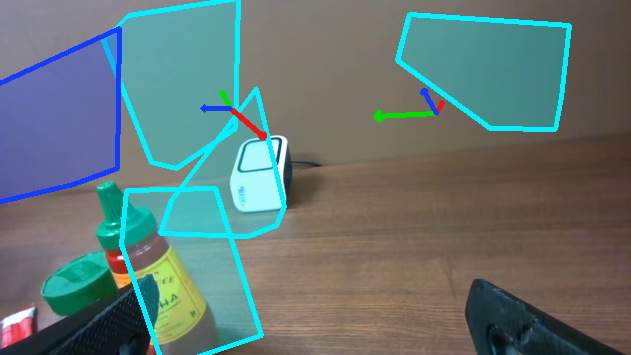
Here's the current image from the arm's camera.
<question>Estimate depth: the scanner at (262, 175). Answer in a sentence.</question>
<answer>The distance between the lens and the scanner at (262, 175) is 50.5 cm.</answer>
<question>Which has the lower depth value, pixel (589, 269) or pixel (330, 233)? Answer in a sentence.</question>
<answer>In the comparison between pixel (589, 269) and pixel (330, 233), the closer to the camera is pixel (589, 269).</answer>
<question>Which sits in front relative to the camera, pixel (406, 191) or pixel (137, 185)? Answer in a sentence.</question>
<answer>Of pixel (406, 191) and pixel (137, 185), the camera is closer to pixel (406, 191).</answer>
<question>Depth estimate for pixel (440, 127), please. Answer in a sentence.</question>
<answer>The image puts pixel (440, 127) at a depth of 57.5 cm.</answer>
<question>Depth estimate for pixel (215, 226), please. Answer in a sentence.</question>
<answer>Pixel (215, 226) appears at a camera distance of 50.9 cm.</answer>
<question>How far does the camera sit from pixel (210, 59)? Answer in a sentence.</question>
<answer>In camera coordinates, pixel (210, 59) has a depth of 57.4 cm.</answer>
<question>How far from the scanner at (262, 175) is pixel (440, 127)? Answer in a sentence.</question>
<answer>Taking depth into account, pixel (440, 127) and the scanner at (262, 175) are 32.8 cm apart.</answer>
